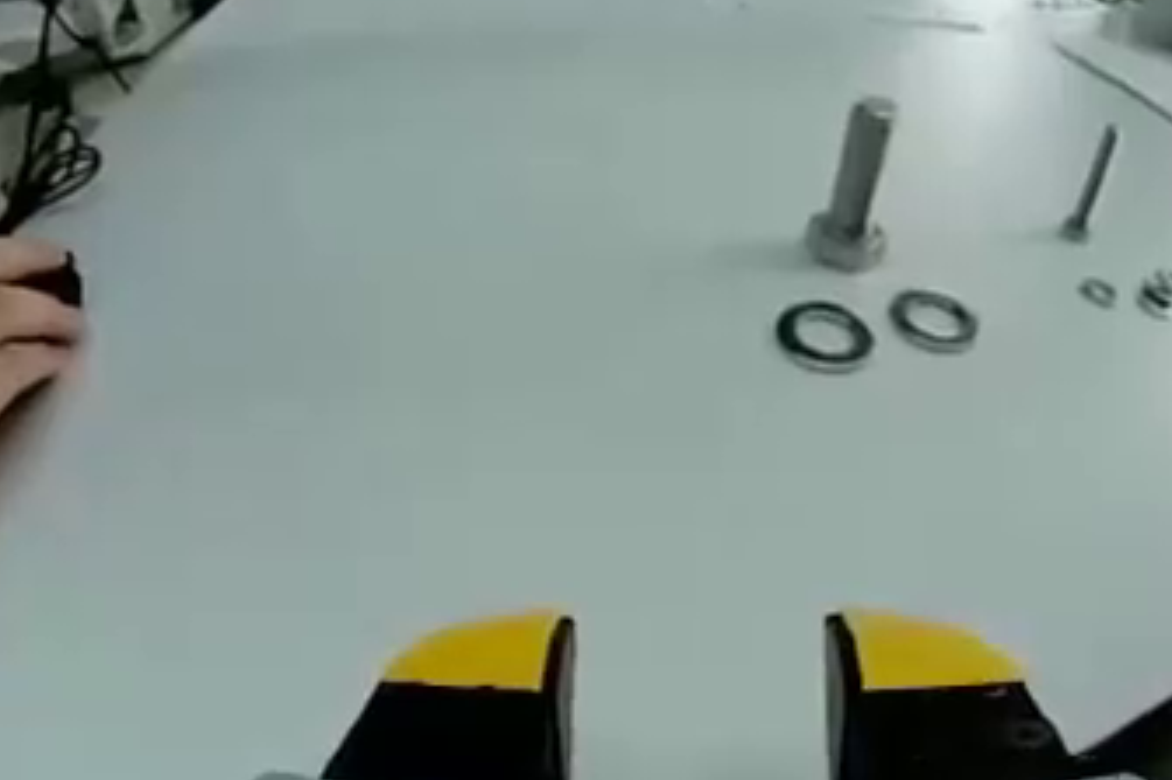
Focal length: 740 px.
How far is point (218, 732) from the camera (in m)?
0.123
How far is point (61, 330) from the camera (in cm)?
20.2
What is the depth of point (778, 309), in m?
0.273
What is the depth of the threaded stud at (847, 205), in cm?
29.8
